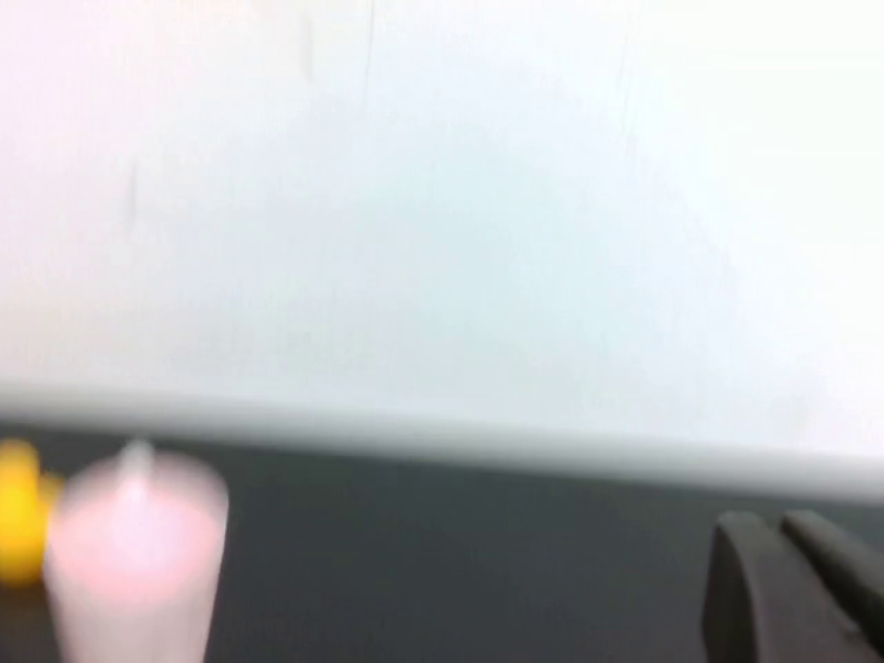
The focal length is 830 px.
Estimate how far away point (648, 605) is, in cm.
55.8
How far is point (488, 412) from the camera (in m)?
0.719
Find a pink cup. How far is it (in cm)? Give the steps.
Location: (140, 521)
Endpoints: (47, 547), (220, 566)
Size in the image = √((220 - 47)² + (566 - 547)²) = 174 px
Real size ≈ 8.7 cm
Depth = focal length · real size / size in the image = 830 · 8.7 / 174 = 41.5 cm
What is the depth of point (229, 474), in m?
0.624
